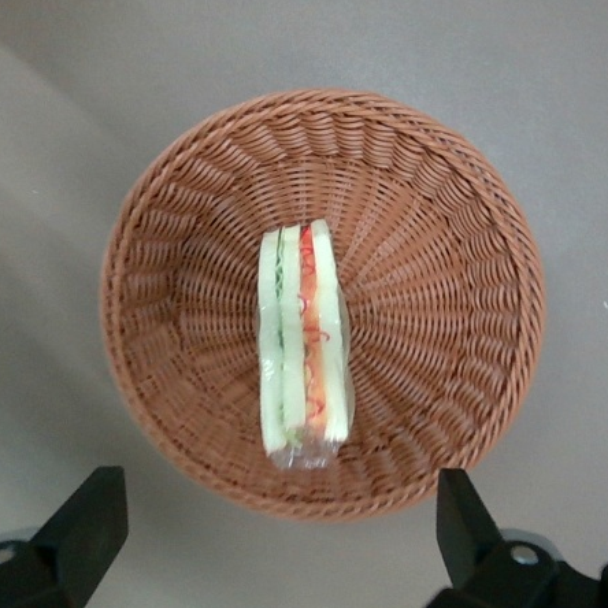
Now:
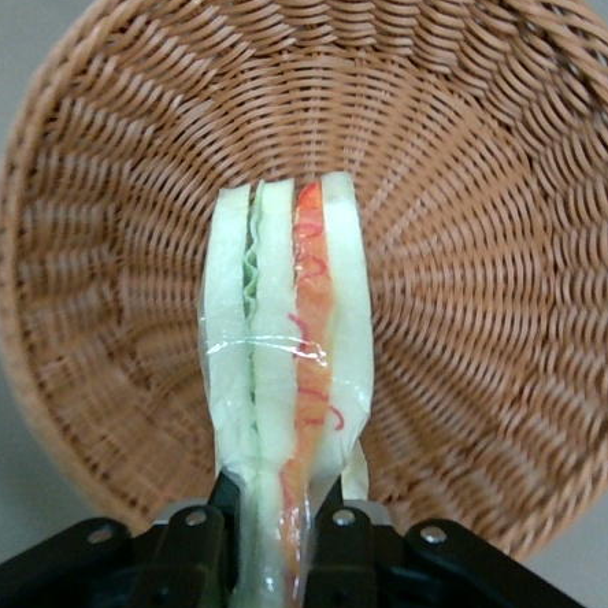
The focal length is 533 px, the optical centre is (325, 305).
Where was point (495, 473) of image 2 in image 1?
[443, 423]
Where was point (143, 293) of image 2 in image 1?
[197, 327]
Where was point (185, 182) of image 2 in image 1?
[220, 251]
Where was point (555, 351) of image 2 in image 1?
[475, 340]
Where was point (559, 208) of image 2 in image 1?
[467, 248]
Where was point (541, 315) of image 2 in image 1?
[464, 317]
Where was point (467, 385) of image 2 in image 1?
[420, 368]
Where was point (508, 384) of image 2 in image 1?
[447, 364]
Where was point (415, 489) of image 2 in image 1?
[393, 440]
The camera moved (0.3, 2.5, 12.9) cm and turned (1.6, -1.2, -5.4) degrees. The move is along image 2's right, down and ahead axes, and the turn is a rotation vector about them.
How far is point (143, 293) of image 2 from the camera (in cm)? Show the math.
Match in image 1: (197, 327)
Lens distortion: small
With the camera's turn undone = (197, 327) rotated by (-1.6, 1.2, 5.4) degrees = (206, 330)
Disparity in x = 206 - 143 = 63 px
Pixels from centre = 206 - 325 = -119 px
Depth = (focal length * move right - pixels from centre * move ahead) / disparity = (533 * 0.3 - (-119) * 12.9) / 63 = (159.9 - (-1535.1)) / 63 = 1695 / 63 = 26.9 cm
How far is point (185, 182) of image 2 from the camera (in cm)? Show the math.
Match in image 1: (220, 251)
Lens distortion: small
With the camera's turn undone = (220, 251) rotated by (-1.6, 1.2, 5.4) degrees = (237, 257)
Disparity in y = 257 - 182 = 75 px
Pixels from centre = 257 - 305 = -48 px
Depth = (focal length * move down - pixels from centre * move ahead) / disparity = (533 * 2.5 - (-48) * 12.9) / 75 = (1332.5 - (-619.2)) / 75 = 1951.7 / 75 = 26.0 cm
